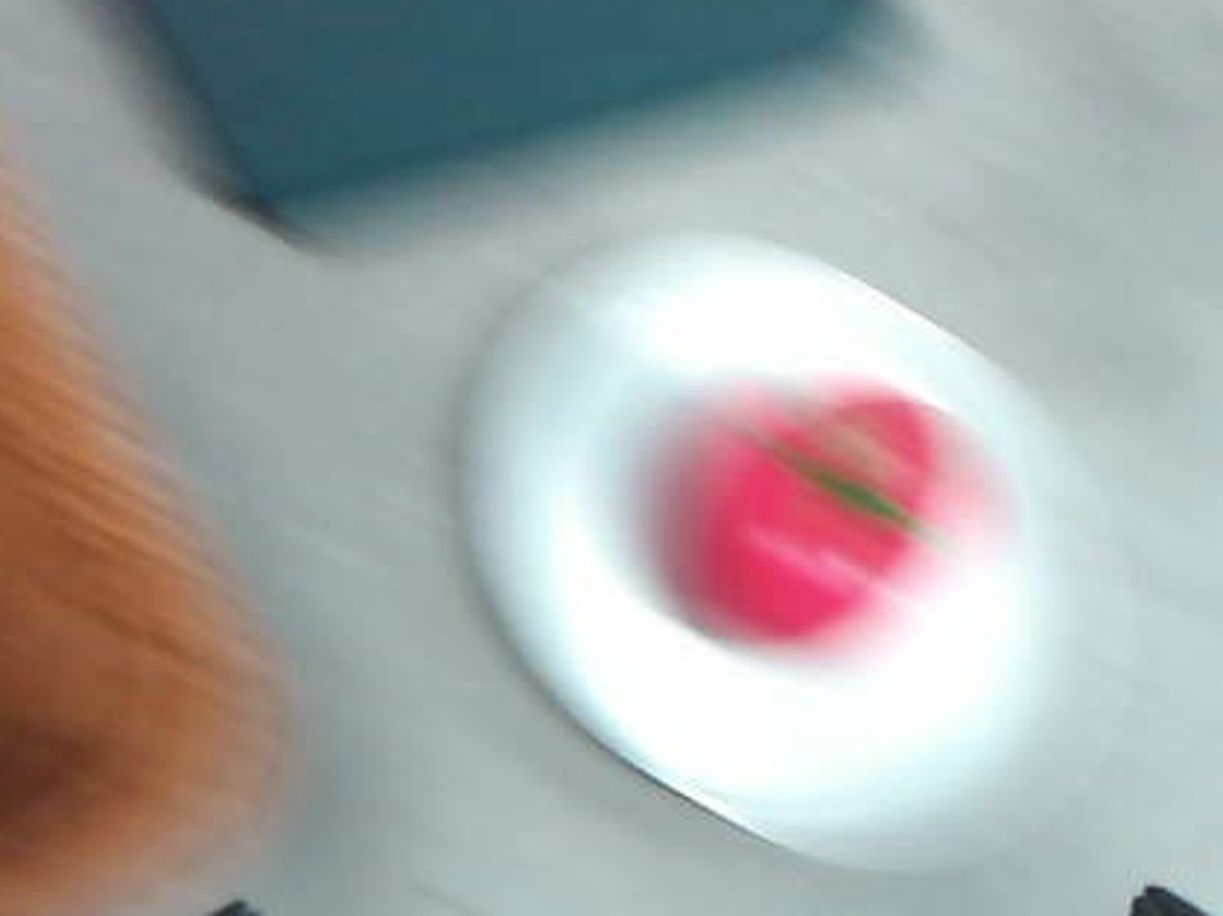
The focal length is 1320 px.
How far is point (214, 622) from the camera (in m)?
0.258
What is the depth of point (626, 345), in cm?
39.1
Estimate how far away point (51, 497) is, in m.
0.263
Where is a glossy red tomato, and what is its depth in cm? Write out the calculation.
Position in the image: (801, 511)
Edges: (672, 513), (929, 513)
Span in the image = 929 − 672 = 257 px
Real span ≈ 7.4 cm
Depth = focal length × real span / span in the image = 1320 × 7.4 / 257 = 38.0 cm
